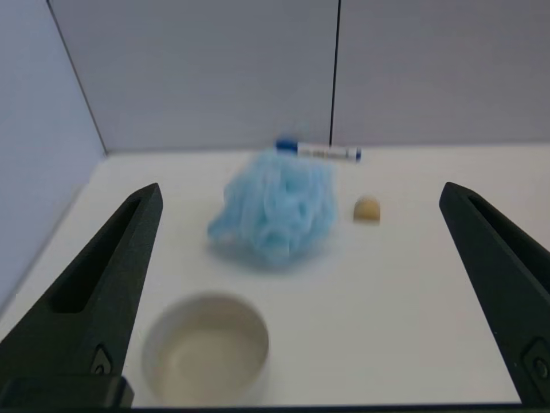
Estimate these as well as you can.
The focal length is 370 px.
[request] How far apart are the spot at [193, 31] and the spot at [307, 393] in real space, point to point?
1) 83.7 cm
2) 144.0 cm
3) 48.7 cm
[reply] 3)
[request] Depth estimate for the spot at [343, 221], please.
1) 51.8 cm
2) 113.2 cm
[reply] 1)
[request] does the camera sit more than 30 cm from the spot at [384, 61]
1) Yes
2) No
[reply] 1)
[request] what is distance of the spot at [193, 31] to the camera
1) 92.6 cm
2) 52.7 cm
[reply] 2)
